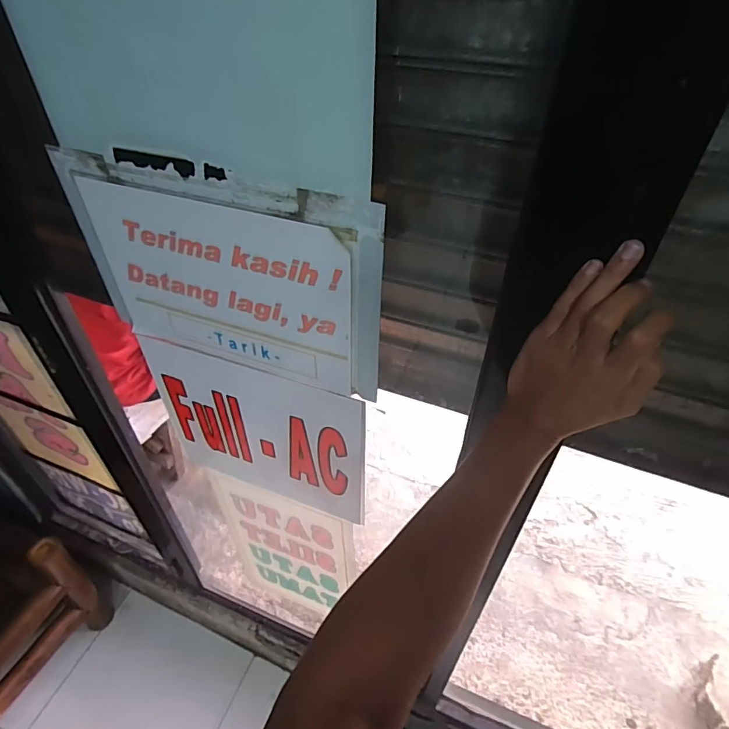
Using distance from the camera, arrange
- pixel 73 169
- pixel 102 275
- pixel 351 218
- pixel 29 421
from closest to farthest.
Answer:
pixel 351 218 < pixel 73 169 < pixel 102 275 < pixel 29 421

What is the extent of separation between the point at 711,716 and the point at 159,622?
156.7cm

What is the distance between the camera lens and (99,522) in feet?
4.575

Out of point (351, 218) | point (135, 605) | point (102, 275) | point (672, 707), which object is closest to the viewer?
point (351, 218)

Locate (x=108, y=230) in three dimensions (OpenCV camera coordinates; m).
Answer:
(-0.296, -0.154, 0.531)

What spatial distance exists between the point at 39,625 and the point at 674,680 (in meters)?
1.683

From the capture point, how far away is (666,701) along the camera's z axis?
4.036 feet

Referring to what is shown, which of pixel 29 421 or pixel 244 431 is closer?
pixel 244 431

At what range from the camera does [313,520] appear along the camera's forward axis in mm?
812

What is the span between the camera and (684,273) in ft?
1.460

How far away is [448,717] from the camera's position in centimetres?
112.8

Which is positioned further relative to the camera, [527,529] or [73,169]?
[527,529]

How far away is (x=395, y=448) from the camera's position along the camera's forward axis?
6.128ft

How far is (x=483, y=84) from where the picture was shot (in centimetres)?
42.0

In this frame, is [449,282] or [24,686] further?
[24,686]

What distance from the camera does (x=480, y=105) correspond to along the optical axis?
430mm

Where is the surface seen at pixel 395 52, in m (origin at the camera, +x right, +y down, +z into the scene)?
(0.028, -0.291, 0.428)

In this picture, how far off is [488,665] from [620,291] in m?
1.321

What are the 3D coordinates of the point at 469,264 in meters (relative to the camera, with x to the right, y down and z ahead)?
(0.121, -0.116, 0.533)

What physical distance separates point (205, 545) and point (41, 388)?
0.800 meters

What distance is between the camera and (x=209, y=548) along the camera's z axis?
1.490 meters

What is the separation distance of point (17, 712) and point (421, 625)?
140.8cm

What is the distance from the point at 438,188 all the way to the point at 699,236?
250 mm
